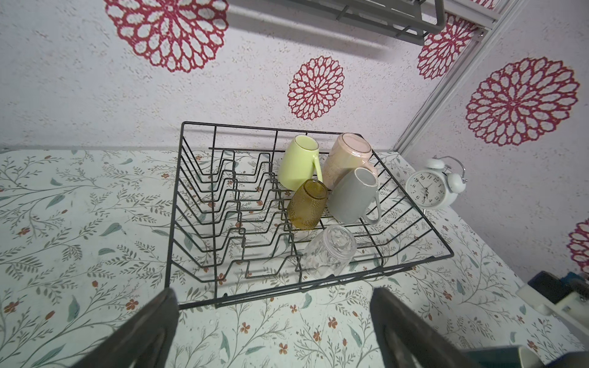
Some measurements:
Prompt: Please say whether the dish rack located at (236, 246) appears left or right of the pink mug located at (350, 152) in the photo.
Response: Left.

Prompt: Is the yellow-green mug located at (299, 164) to be moved right or left in the image to line up with the gripper, which stays still?
Response: Left.

Prompt: Someone wants to drag the grey mug located at (354, 192) to the dish rack located at (236, 246). Do they drag it right or left in the picture?
Response: Left.

Prompt: Seen in this image, does the gripper lie right or left of the amber tumbler located at (305, 208)?
Response: Left.

Prompt: Vertically in the frame, which direction is the dish rack located at (236, 246) from the yellow-green mug located at (299, 164): down or up?
Response: Down.

